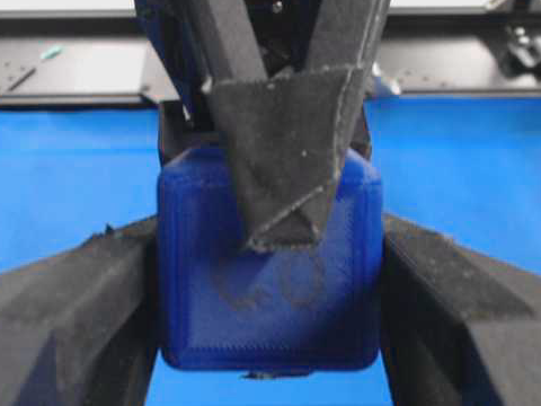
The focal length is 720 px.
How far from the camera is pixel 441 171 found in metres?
0.623

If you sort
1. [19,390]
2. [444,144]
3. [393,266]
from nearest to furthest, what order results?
1. [19,390]
2. [393,266]
3. [444,144]

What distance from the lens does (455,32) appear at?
79.8cm

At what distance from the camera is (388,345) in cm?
14.5

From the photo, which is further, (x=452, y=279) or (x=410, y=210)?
(x=410, y=210)

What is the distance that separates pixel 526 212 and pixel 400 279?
0.494 meters

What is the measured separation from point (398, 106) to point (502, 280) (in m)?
0.565

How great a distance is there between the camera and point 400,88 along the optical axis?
701 millimetres

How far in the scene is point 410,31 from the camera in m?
0.798

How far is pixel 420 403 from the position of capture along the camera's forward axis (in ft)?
0.421

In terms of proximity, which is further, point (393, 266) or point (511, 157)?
point (511, 157)

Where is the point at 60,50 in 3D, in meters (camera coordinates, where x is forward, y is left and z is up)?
(0.756, 0.223, 0.162)

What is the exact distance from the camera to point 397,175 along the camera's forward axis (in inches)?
24.39

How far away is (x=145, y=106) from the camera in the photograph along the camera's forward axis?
2.175 ft

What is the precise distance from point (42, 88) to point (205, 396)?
0.387 m

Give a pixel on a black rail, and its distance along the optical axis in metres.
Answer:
(26, 105), 0.659 metres

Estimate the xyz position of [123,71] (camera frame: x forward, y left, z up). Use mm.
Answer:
(730, 150, 134)

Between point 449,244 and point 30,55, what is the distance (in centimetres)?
69.7
